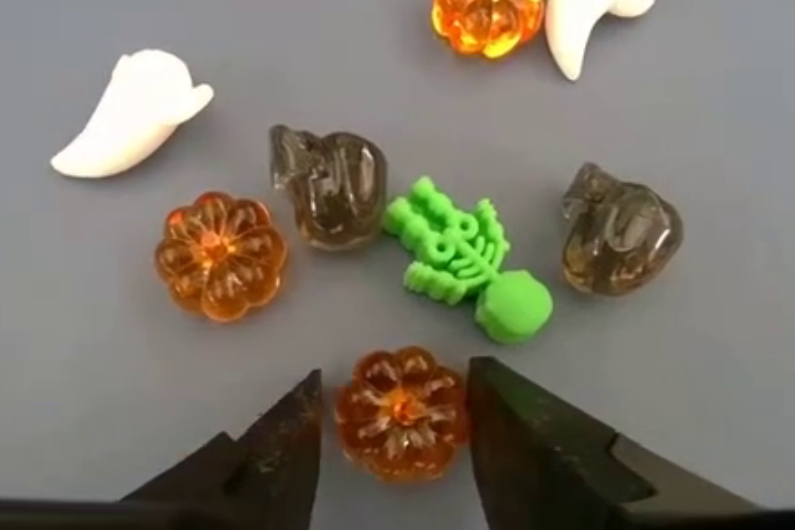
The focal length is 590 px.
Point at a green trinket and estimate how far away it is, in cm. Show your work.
Position in the image: (458, 245)
Opposite edges: (412, 188), (511, 341)
Size in pixels = sqrt((511 - 412)**2 + (341 - 188)**2) = 182 px
Actual size ~ 3.2 cm
Depth = focal length * actual size / size in pixels = 590 * 3.2 / 182 = 10.4 cm
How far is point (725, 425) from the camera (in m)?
0.109
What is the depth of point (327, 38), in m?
0.123
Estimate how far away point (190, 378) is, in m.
0.107
